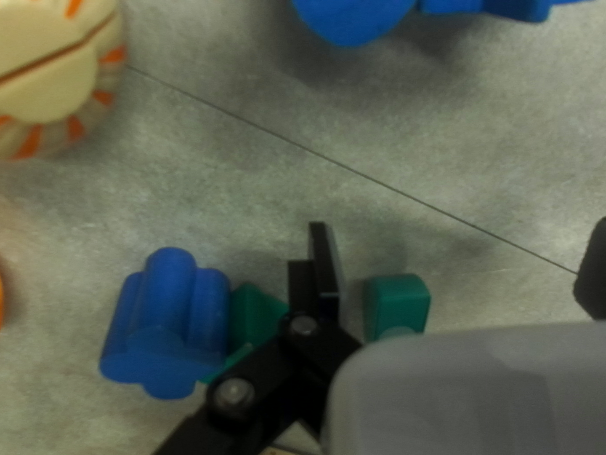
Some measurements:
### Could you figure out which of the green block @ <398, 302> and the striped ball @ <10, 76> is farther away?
green block

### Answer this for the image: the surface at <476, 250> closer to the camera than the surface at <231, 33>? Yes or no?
no

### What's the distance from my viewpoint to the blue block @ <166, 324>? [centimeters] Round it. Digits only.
16

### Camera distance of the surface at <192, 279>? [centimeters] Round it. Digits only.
18

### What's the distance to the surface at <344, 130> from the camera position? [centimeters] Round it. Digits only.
15

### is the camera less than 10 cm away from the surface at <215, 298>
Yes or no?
no

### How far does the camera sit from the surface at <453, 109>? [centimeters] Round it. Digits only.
15

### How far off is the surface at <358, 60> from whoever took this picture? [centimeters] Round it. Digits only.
14

